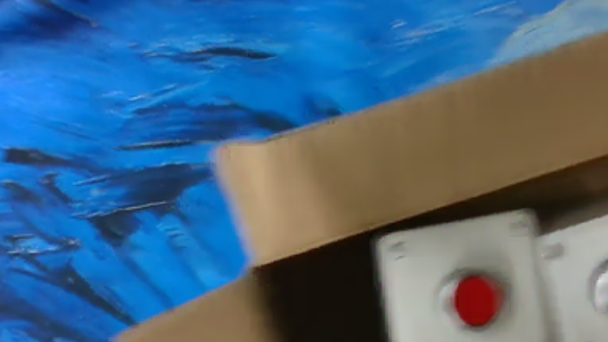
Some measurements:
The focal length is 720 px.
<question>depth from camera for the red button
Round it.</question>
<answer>33 cm.</answer>
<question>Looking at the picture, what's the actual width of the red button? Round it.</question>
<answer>2 cm.</answer>
